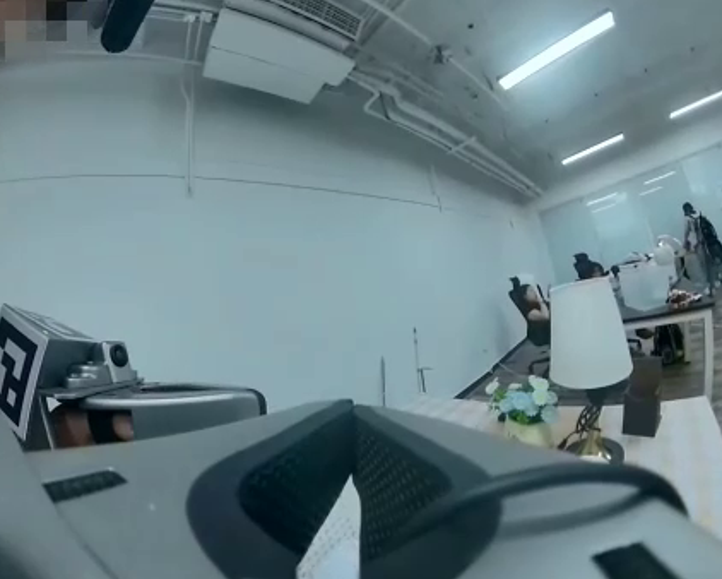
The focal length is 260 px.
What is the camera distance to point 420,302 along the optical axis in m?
2.293

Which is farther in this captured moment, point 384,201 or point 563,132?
point 563,132

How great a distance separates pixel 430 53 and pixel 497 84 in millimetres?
1171

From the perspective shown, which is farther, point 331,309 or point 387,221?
point 387,221

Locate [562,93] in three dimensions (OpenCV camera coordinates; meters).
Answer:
(3.096, -2.904, 2.679)

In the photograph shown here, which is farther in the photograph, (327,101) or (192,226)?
(327,101)

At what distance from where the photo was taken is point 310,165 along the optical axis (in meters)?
1.833

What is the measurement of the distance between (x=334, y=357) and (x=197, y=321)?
877 millimetres

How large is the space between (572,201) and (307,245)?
523.6 centimetres

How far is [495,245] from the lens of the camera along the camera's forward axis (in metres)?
3.525

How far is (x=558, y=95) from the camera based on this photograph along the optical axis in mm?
2716

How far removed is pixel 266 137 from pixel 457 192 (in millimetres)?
2486

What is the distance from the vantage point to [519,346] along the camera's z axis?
3.442 m

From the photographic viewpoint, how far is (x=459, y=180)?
127.77 inches

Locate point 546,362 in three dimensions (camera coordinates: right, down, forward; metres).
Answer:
(2.136, 0.870, 2.582)

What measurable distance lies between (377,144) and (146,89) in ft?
6.686

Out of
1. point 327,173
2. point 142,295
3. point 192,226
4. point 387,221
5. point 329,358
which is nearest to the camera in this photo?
point 142,295

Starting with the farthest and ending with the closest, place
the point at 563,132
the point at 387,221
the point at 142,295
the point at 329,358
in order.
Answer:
the point at 563,132, the point at 387,221, the point at 329,358, the point at 142,295

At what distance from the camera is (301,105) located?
1874 millimetres

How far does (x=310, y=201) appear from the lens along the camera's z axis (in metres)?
1.785

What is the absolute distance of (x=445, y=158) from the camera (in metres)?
3.164

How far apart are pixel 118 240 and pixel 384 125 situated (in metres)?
2.625

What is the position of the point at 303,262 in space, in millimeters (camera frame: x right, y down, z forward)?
(-382, -174, 1678)
